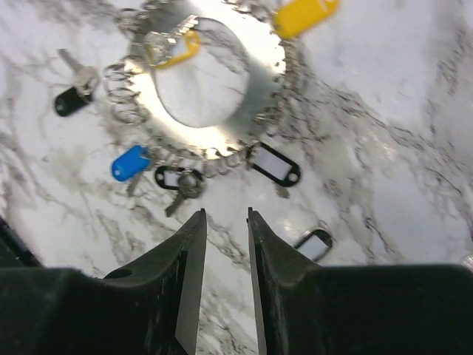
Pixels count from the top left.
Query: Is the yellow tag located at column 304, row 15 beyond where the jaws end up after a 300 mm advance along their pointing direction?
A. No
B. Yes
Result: A
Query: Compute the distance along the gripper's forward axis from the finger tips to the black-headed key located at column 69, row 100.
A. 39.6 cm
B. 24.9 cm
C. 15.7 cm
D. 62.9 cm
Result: C
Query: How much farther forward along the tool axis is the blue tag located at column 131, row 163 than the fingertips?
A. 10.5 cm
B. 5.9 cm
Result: A
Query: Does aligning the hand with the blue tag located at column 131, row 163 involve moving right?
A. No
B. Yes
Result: A
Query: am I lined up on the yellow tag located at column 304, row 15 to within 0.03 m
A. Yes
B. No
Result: B
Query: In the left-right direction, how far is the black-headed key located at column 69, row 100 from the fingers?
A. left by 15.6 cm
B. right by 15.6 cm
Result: A
